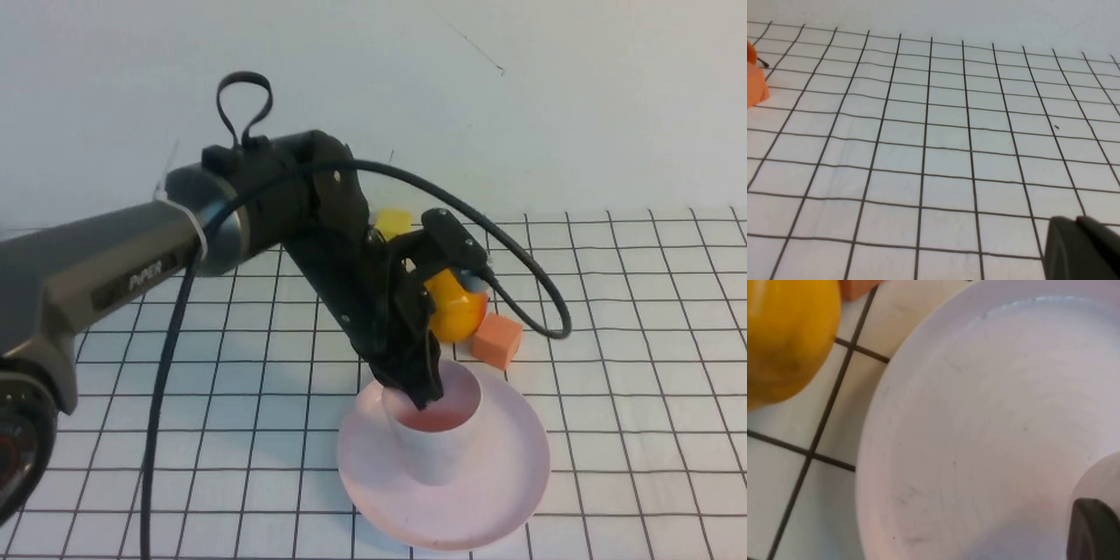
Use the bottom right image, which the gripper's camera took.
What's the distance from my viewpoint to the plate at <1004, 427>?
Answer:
19.0 centimetres
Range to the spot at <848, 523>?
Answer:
18.2 centimetres
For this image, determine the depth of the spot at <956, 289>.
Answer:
19.3 centimetres
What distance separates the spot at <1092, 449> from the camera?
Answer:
19.6 centimetres
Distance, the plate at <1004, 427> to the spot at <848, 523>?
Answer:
7.9 centimetres
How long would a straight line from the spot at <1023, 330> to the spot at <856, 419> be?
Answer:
8.4 centimetres
